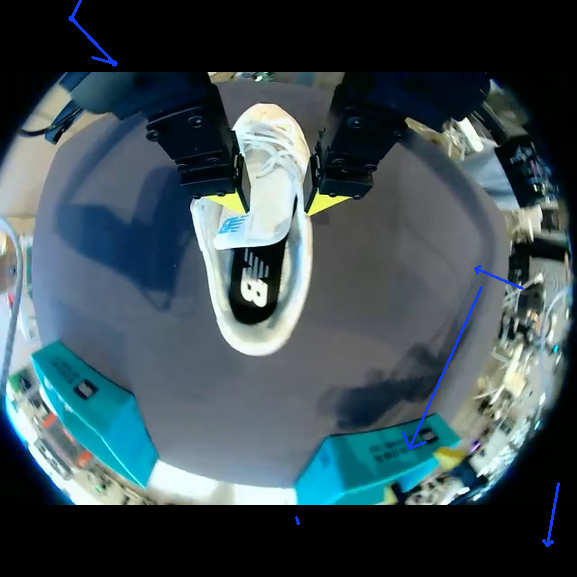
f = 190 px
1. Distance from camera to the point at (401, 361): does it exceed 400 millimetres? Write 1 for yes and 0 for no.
0
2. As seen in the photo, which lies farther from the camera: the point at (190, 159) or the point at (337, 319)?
The point at (337, 319) is further away.
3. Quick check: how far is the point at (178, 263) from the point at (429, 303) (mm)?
Roughly 407 millimetres in a straight line.
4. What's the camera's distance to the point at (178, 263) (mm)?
It's about 235 millimetres away.
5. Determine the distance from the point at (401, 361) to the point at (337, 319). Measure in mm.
Roughly 162 millimetres.
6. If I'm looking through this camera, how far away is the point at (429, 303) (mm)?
Depth: 250 millimetres.
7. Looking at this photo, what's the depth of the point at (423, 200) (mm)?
Around 229 millimetres.
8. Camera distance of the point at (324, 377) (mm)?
Somewhere near 258 millimetres.
